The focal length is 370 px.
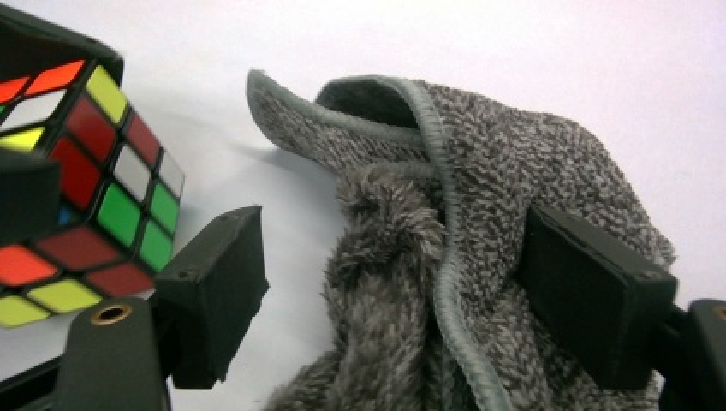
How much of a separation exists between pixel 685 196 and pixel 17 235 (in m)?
0.226

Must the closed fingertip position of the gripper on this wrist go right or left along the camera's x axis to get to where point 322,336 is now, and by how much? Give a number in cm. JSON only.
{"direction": "left", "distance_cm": 2.2}

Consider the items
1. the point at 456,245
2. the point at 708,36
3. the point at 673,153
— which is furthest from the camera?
the point at 708,36

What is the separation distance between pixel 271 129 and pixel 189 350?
12.0 centimetres

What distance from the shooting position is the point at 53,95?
106 millimetres

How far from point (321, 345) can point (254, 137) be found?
116mm

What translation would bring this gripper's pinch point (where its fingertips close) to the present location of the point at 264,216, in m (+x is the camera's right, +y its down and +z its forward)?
(-0.051, -0.002, 0.049)

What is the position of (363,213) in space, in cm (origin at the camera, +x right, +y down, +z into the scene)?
(0.0, 0.2, 10.1)

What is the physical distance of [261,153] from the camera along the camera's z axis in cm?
18.7

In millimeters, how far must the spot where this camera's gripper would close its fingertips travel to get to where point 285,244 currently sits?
57

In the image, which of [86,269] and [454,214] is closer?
[454,214]

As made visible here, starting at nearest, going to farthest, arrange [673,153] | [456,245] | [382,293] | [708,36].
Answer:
1. [456,245]
2. [382,293]
3. [673,153]
4. [708,36]

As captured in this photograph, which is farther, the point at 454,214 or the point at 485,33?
the point at 485,33

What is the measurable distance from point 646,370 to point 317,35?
10.22 inches

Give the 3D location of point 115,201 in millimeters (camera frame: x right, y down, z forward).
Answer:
(-76, -1, 114)

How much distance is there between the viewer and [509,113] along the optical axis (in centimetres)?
9.8

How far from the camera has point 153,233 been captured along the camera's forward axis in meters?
0.131

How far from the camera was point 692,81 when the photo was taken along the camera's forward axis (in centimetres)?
20.4

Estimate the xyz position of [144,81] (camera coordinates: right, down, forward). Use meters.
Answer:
(-0.139, -0.079, 0.237)

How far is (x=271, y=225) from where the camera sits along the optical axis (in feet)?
0.519

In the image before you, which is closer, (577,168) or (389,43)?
(577,168)

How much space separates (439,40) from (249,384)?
0.230 meters

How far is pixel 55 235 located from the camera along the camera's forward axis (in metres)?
0.102

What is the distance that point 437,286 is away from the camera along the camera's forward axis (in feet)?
0.290

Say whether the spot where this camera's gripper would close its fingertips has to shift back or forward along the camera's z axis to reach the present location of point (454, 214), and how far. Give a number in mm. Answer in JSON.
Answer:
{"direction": "back", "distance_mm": 27}

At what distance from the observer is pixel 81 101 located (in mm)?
106
